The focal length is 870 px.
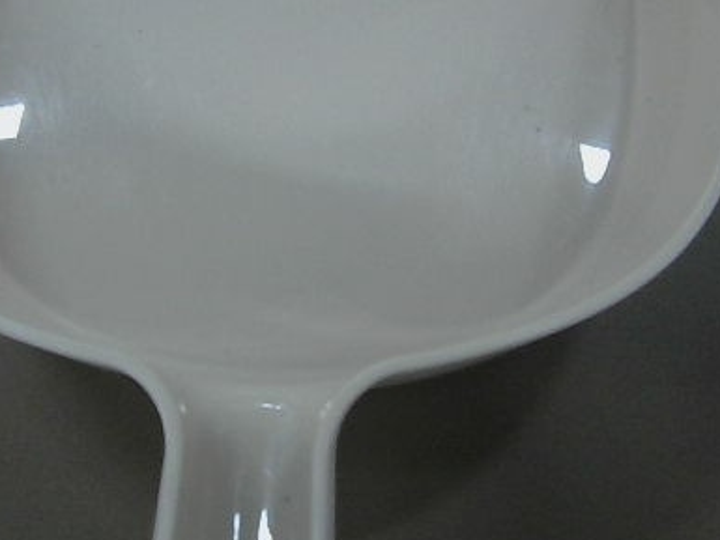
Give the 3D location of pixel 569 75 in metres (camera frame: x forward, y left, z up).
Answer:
(0.255, -0.061, 0.057)

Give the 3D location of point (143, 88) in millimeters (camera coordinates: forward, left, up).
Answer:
(249, 63, 53)

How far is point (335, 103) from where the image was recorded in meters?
0.25

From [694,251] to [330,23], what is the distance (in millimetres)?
122

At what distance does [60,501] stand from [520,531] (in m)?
0.11

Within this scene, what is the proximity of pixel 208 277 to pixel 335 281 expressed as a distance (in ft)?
0.11

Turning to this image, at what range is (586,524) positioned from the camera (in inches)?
8.58

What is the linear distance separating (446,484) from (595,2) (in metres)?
0.15

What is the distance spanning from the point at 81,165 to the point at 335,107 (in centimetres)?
7.4

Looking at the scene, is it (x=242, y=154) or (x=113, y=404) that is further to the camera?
(x=242, y=154)

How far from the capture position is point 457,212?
0.24 meters

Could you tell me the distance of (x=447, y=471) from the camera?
220mm

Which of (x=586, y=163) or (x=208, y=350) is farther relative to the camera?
(x=586, y=163)

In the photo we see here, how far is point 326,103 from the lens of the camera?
0.818 feet

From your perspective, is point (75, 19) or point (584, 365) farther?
point (75, 19)

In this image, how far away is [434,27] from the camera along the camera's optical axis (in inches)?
10.19

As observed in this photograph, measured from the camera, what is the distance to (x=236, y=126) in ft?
0.81

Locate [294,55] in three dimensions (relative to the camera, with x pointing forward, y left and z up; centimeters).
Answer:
(25.4, 1.9, 6.4)

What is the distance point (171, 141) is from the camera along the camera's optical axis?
244 mm

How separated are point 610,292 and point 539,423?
0.06 metres

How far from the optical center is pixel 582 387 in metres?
0.23
